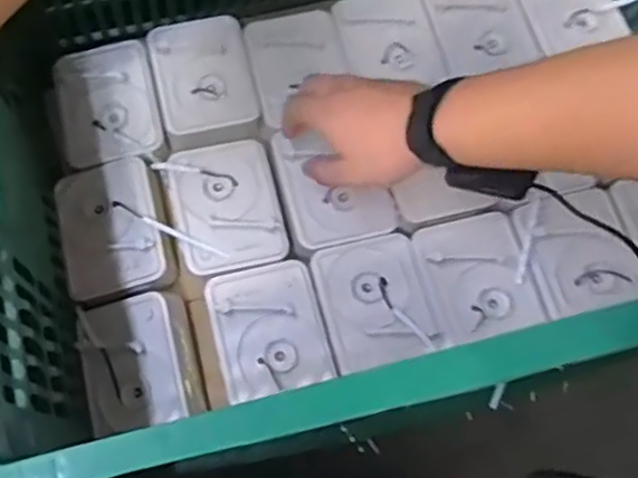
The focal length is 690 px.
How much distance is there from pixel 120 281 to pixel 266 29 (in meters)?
0.297

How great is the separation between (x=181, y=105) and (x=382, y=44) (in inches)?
8.56

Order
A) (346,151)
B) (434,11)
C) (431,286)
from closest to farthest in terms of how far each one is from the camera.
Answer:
1. (346,151)
2. (431,286)
3. (434,11)

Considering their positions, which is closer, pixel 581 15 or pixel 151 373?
pixel 151 373

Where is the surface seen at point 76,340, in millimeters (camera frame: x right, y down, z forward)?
(-221, 91, 608)

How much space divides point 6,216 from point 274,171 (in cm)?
27.2

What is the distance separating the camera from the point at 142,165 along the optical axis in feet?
2.120

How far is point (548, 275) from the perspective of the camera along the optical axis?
66.5cm

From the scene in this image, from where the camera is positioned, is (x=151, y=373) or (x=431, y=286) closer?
(x=151, y=373)

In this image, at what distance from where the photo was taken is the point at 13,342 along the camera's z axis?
43.7cm

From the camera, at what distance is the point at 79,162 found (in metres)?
0.646

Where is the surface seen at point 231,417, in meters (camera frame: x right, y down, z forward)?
(-0.046, 0.090, 0.353)

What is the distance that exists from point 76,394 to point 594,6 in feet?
2.096

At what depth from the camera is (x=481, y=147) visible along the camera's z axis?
1.614ft

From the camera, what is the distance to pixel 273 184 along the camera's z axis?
26.04 inches

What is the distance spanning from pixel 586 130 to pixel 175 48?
410 millimetres

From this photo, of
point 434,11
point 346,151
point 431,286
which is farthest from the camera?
point 434,11

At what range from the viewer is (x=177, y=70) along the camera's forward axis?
0.680 metres

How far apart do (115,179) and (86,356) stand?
16.7 cm

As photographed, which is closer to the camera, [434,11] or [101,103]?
[101,103]

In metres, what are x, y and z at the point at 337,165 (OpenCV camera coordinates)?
(0.013, -0.063, 0.588)

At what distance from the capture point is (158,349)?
59.5 cm

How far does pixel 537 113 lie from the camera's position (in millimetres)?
458
